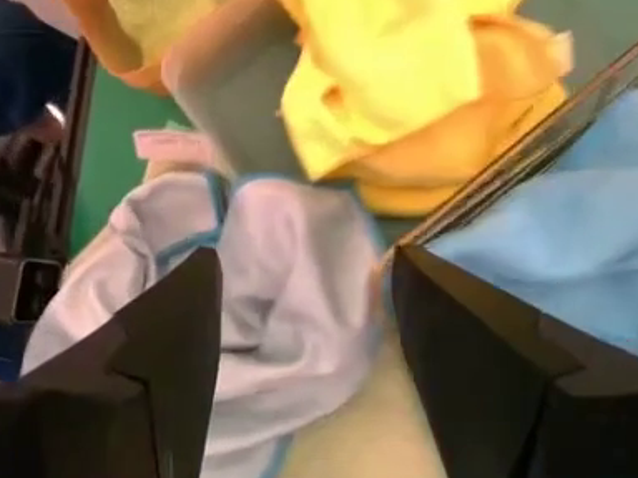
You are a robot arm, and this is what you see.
- Does the end effector need a leftward or rightward shift to align with the top light blue towel at (x=632, y=241)? Return JSON.
- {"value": "right"}
- The yellow towel at (x=422, y=83) left of the gripper? Return JSON.
- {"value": false}
- Distance from the jaw tips to the top light blue towel at (x=632, y=241) along the approach axis? (Unit: centimetres) Return JSON.
- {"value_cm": 10.6}
- Along the gripper's pointing direction, how far is the fingertip plane from the yellow towel at (x=422, y=83)? (Unit: centimetres) Return JSON.
- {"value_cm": 17.3}
- wrist camera: gripper needs up or down to point at the yellow towel at (x=422, y=83)? Return JSON.
- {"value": "up"}
